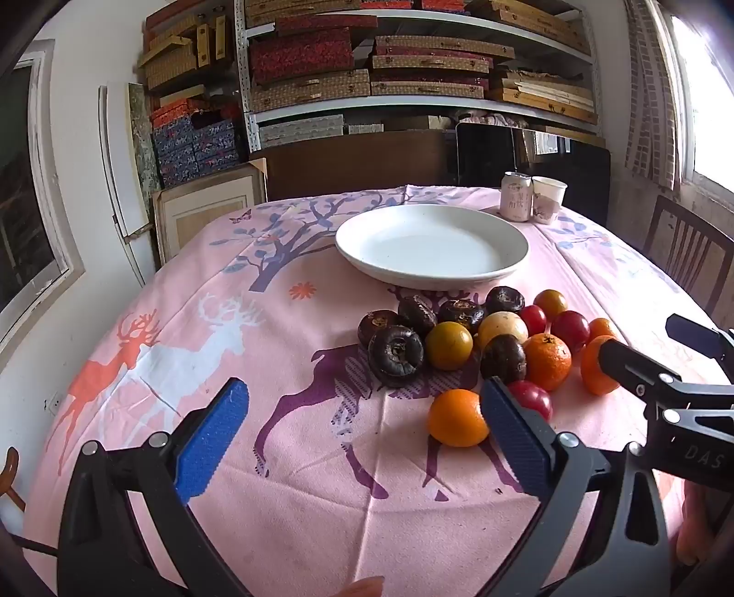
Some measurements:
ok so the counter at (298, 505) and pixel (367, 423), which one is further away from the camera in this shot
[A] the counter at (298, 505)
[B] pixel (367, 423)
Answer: [B] pixel (367, 423)
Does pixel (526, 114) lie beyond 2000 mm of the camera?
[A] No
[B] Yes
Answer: [A] No
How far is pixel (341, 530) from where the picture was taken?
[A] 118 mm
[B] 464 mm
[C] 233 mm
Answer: [A] 118 mm
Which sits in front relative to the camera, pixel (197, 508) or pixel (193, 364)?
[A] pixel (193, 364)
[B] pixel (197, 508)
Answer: [B] pixel (197, 508)
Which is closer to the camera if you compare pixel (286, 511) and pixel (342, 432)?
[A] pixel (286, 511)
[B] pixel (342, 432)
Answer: [A] pixel (286, 511)
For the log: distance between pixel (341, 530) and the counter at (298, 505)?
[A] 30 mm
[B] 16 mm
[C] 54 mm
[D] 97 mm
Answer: [A] 30 mm
